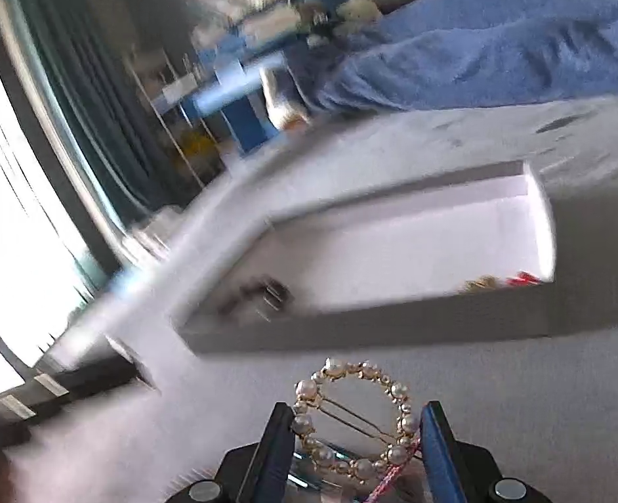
Can you estimate how far the point at <82, 220> is from the point at <70, 259> (cm)?
22.1 centimetres

From the viewpoint of this shot, is the point at <82, 220> under 400 centimetres away?
yes

Check which of the point at <218, 353> and the point at <445, 30> is farther from the camera.
the point at <445, 30>

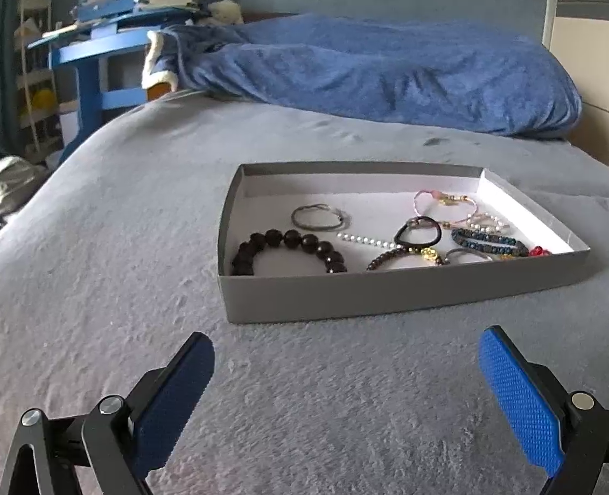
Can you estimate how far the point at <125, 151> is from the point at <90, 252> (cm)?
26.7 centimetres

From the viewpoint of this shot, is the point at <412, 215> under 20 centimetres away?
no

Check which of the point at <248, 144> and the point at <90, 252> is farther from the camera.
the point at <248, 144>

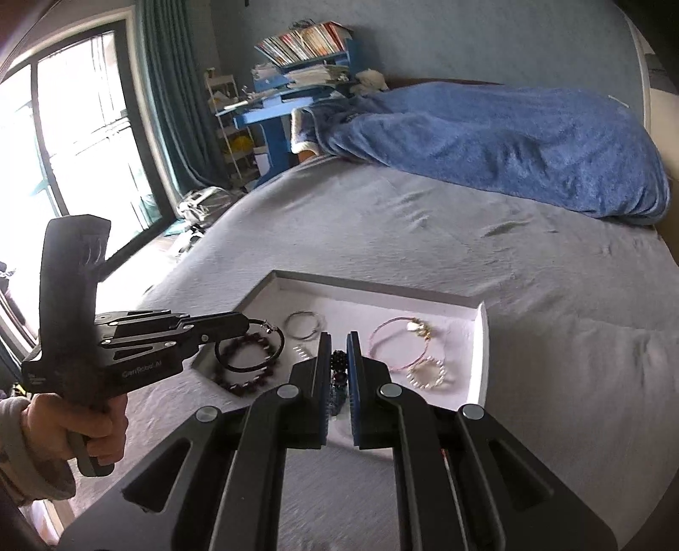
Can you estimate how far the point at <542, 344> is from the point at <425, 185> (cm)?
55.6 centimetres

From the viewpoint of this shot, is the point at <156, 365> under 7 centimetres away?
no

Check which of the point at <212, 192> and the point at <542, 344> is farther from the camera.
the point at <212, 192>

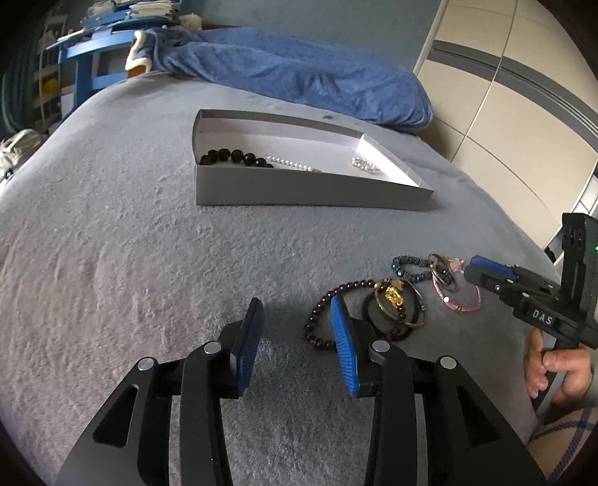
Can you estimate how far the point at <335, 142> is from the point at <181, 275> (cm)?
34.7 centimetres

From the viewpoint of this shot, is the point at <453, 180> under 26 centimetres away?
no

Check which of the point at <262, 312> and the point at <335, 142> is farther from the camera.
the point at <335, 142>

